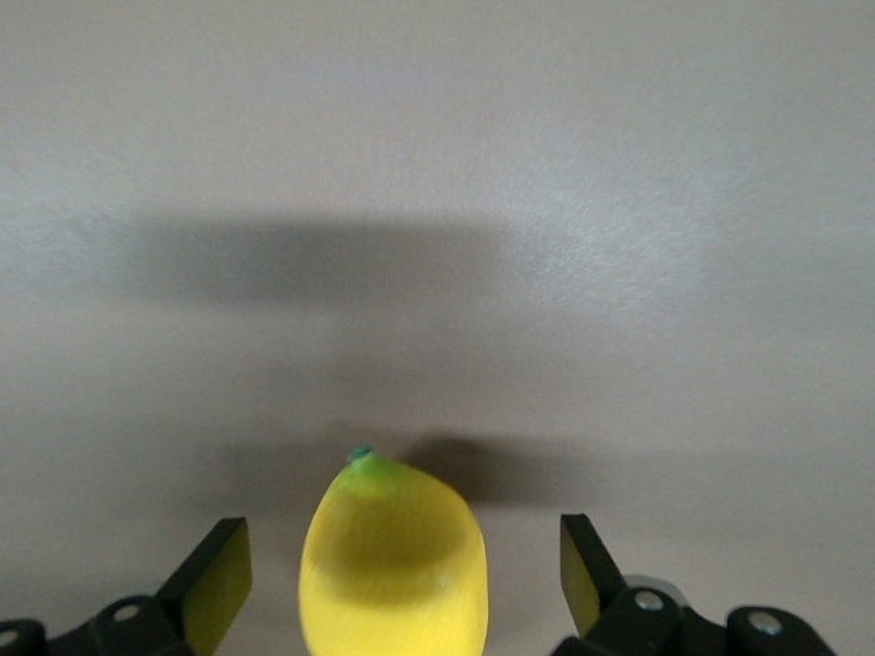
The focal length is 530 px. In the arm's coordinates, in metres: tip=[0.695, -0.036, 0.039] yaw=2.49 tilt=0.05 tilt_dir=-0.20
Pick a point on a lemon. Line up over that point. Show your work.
Lemon: pixel (393, 561)
Spot straight below the gripper: (406, 522)
Gap right in the image ~ -0.003 m
Gap up in the image ~ -0.005 m
Image right, in the arm's axes = (cos(yaw), sin(yaw)) = (cos(2.49), sin(2.49)) = (-0.795, 0.606)
Image up, in the arm's axes = (-sin(yaw), cos(yaw)) = (-0.606, -0.795)
Move = gap right * image right + gap up * image up = -0.003 * (-0.795, 0.606) + (-0.005) * (-0.606, -0.795) = (0.005, 0.002) m
New position = tip + move = (0.695, -0.036) + (0.005, 0.002) = (0.700, -0.034) m
Distance to move = sqrt(0.005**2 + 0.002**2) = 0.005 m
Already lined up (within 0.02 m)? 0.005 < 0.02, so yes
